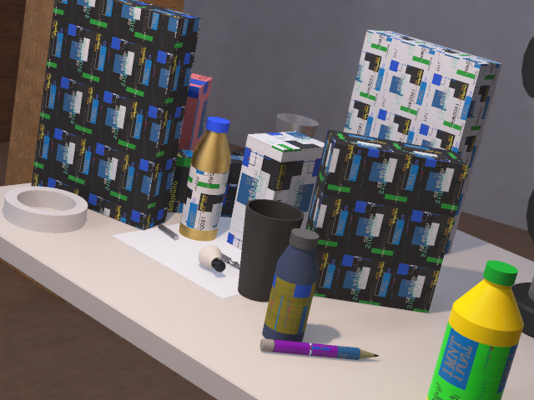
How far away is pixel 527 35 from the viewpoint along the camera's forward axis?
428.6 centimetres

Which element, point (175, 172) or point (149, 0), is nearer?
point (175, 172)

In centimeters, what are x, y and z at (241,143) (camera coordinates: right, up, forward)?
(-13.1, 29.1, 490.3)

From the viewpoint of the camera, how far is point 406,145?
116.7cm

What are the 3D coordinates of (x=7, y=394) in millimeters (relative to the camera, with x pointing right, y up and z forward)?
(-626, -471, 2297)

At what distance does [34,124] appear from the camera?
280.9 cm

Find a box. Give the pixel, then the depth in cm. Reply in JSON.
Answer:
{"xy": [115, 105], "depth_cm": 125.0}

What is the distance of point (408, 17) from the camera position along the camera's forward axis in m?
4.46

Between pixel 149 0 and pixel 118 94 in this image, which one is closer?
pixel 118 94

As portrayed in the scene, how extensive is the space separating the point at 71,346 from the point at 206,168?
4.861 ft

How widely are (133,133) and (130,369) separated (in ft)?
4.60

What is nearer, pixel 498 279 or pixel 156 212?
pixel 498 279

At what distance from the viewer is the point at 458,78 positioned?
1317mm

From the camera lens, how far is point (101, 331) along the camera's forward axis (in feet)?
8.85

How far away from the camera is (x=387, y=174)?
44.33 inches

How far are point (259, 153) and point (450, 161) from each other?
25.0cm

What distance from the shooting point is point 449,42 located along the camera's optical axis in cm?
441.5

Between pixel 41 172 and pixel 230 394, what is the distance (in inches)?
21.15

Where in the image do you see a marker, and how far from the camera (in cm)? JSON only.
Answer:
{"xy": [314, 349], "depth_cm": 101.0}
